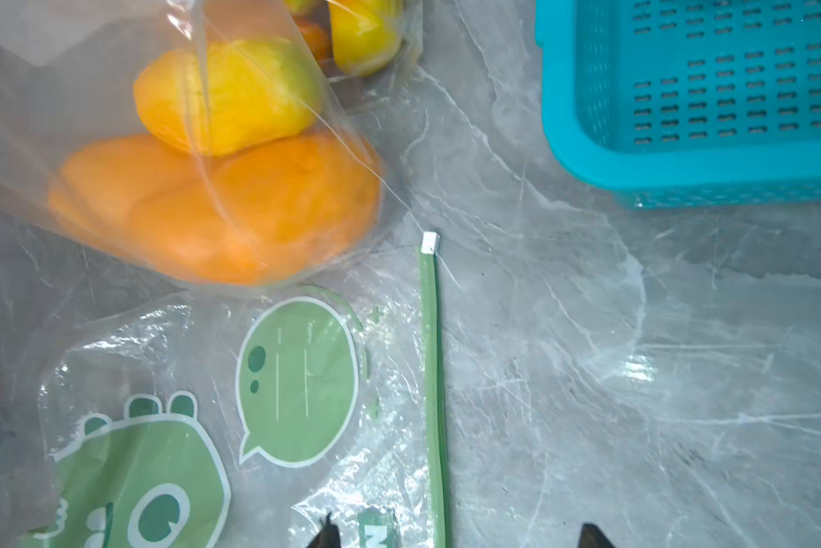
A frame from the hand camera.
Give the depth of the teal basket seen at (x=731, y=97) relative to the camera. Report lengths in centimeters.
23.0
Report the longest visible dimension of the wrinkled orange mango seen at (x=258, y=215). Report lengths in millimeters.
207
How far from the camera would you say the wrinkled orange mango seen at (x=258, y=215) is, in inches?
8.8
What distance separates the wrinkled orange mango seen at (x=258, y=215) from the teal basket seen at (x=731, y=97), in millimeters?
286
